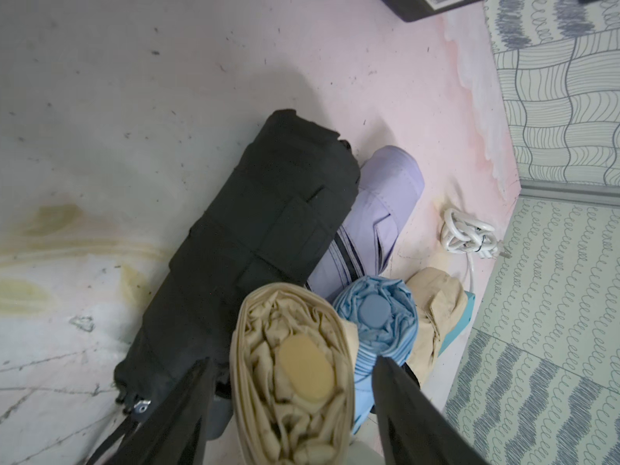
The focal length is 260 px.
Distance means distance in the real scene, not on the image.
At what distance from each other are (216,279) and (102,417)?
9.2 centimetres

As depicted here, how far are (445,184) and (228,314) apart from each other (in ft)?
1.038

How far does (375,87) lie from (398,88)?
34 millimetres

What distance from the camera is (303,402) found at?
3.20 inches

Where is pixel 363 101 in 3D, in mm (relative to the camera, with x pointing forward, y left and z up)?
(202, -40, 95)

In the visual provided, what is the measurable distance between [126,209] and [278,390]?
0.096 m

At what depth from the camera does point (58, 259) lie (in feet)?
0.328

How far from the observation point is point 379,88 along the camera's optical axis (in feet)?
0.696

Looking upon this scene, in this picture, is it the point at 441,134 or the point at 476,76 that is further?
the point at 476,76

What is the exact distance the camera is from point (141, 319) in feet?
0.419

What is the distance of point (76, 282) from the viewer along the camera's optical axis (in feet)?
0.347

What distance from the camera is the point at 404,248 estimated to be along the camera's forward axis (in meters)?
0.301

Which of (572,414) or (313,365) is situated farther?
(572,414)

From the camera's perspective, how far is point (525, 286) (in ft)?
2.046

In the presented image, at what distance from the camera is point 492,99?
0.383 metres

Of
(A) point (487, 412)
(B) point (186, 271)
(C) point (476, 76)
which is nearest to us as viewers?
(B) point (186, 271)

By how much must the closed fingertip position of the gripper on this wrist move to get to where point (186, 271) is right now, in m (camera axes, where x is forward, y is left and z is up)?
(0.019, 0.050, 0.032)

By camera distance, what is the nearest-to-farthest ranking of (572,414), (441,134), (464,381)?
(441,134), (572,414), (464,381)

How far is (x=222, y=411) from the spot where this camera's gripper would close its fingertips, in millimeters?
62

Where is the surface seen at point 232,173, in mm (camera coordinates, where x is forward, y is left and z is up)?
(129, 40, 28)

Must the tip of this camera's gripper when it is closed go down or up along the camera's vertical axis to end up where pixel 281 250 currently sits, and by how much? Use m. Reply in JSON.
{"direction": "up", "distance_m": 0.041}

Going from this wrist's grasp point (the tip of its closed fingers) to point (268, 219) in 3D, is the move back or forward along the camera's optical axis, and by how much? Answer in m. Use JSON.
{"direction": "forward", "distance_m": 0.018}

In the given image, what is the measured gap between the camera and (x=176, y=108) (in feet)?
0.383

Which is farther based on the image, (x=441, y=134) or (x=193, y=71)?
(x=441, y=134)

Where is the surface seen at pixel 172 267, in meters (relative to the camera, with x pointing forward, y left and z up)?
(0.120, 0.065, -0.015)

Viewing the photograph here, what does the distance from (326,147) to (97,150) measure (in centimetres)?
9.8

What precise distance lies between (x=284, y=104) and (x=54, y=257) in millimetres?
133
